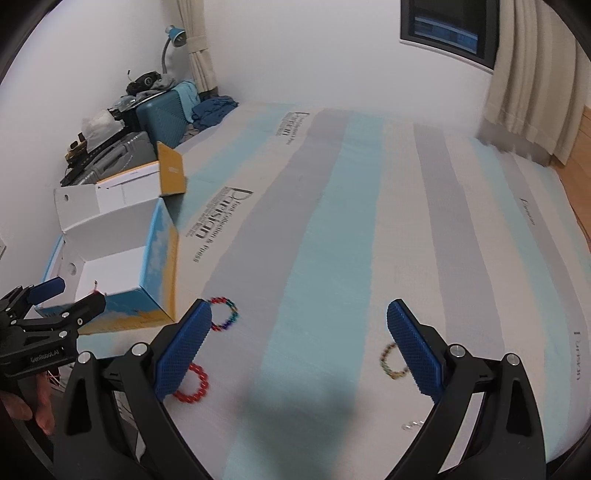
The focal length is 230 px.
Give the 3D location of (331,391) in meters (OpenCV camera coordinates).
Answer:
(0.043, 0.220, 0.276)

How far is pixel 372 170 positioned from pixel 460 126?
714mm

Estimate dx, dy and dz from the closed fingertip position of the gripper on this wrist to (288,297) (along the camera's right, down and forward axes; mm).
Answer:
(-23, 62, 257)

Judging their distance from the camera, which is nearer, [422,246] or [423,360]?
[423,360]

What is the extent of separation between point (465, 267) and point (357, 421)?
38.5 cm

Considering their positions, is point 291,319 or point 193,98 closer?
point 291,319

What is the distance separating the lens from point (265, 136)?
0.856m

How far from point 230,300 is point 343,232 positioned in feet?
0.901

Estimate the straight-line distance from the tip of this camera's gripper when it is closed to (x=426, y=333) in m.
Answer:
0.072

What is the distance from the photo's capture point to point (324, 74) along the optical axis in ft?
2.906

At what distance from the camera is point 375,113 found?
37.99 inches

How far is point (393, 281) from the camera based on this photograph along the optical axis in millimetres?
402

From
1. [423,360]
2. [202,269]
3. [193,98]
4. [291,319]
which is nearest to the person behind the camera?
[423,360]

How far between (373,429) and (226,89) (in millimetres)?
1501

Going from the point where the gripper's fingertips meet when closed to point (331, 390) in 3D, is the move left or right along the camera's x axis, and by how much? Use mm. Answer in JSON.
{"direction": "right", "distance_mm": 43}

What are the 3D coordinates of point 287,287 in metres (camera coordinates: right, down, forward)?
(-0.025, 0.084, 0.402)

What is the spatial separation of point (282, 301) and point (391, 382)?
0.226m

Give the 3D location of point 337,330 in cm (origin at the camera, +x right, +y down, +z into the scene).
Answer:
(5.8, 14.4, 34.2)

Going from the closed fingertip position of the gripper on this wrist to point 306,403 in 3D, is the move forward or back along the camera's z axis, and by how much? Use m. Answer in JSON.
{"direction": "forward", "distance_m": 0.137}

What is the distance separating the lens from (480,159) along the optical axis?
28.21 inches

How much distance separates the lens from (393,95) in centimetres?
86.6

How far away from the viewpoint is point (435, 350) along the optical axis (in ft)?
0.222

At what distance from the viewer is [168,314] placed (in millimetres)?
330

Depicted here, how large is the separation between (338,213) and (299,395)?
403mm

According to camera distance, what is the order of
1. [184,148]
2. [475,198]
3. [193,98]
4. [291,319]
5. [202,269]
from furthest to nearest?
1. [193,98]
2. [184,148]
3. [475,198]
4. [202,269]
5. [291,319]

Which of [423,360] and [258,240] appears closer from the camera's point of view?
[423,360]

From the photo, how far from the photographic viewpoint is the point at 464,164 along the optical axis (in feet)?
2.281
